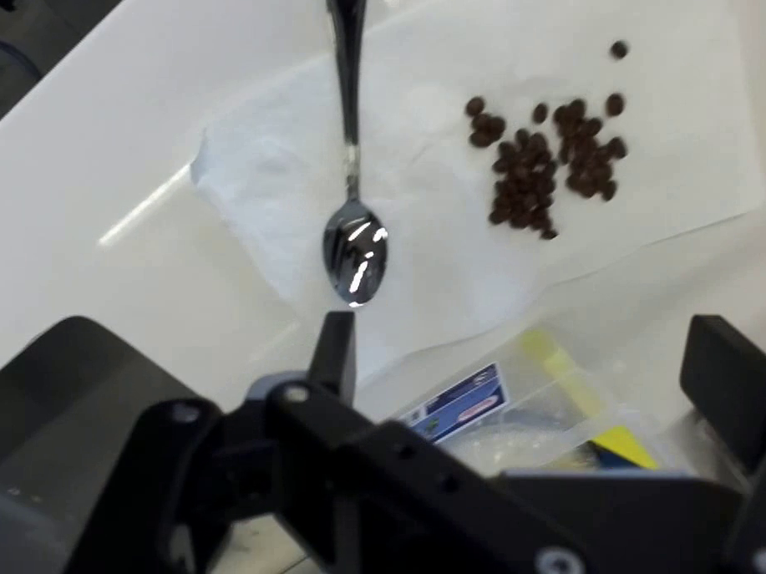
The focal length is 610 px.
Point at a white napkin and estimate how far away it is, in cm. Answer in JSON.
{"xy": [509, 40], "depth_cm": 29.8}
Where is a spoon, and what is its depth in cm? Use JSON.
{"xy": [356, 234], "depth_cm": 33.9}
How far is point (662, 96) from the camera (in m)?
0.321
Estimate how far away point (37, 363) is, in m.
0.353
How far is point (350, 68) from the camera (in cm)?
29.7
